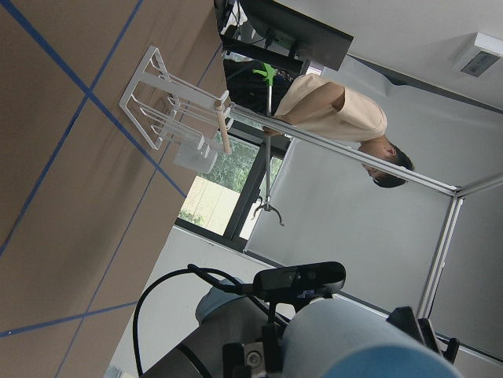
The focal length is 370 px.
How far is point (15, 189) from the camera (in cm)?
49.0
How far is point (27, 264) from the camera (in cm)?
57.8
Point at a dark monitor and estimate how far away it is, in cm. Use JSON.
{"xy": [310, 39], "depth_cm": 101.5}
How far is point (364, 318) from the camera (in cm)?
19.3
